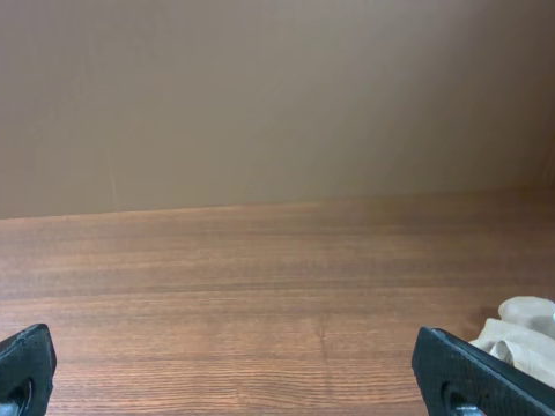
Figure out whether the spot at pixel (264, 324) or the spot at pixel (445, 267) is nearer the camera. The spot at pixel (264, 324).
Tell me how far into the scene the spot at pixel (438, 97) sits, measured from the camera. About 59.4 cm.
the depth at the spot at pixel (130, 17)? About 50.0 cm.
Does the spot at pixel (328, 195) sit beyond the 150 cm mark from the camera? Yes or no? No.
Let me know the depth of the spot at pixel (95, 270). About 45.8 cm.
